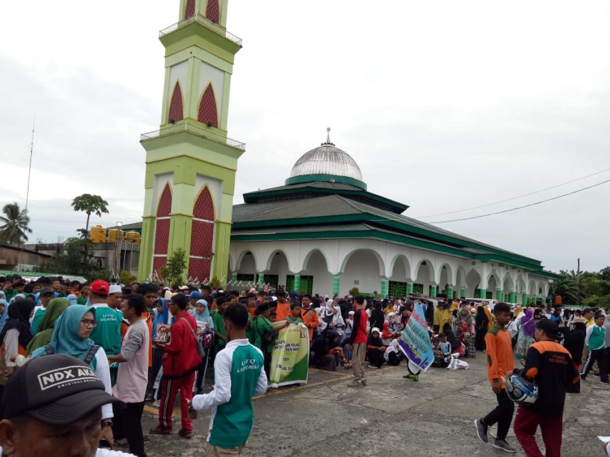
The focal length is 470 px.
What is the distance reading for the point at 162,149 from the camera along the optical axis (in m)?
28.5

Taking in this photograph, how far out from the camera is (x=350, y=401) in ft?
25.6

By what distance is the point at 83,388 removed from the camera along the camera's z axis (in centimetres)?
136

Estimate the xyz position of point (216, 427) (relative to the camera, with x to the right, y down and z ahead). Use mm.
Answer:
(-657, 1483, 3523)

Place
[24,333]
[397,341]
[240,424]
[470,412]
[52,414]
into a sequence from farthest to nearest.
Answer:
[397,341], [470,412], [24,333], [240,424], [52,414]

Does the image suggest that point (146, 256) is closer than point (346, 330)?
No

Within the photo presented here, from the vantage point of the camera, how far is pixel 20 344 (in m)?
5.08

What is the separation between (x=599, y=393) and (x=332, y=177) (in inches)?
1219

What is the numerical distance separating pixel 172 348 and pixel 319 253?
23176 mm

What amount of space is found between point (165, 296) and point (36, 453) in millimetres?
9562

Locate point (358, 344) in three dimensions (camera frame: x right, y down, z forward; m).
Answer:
(1.01, 2.20, 8.95)

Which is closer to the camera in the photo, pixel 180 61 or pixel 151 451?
pixel 151 451

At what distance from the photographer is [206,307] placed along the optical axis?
803cm

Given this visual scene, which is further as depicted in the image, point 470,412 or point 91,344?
point 470,412

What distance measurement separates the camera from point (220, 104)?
1153 inches

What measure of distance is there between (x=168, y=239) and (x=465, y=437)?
23.5 m

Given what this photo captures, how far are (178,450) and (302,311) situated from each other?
15.9 feet

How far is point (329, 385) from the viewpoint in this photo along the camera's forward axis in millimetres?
9080

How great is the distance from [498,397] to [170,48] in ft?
95.6

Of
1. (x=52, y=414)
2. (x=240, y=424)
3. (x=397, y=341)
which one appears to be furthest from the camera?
(x=397, y=341)

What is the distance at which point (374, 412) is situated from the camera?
7267 mm

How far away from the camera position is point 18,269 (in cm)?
3103

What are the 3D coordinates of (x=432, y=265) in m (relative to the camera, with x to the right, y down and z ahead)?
(7.95, 2.30, 29.25)
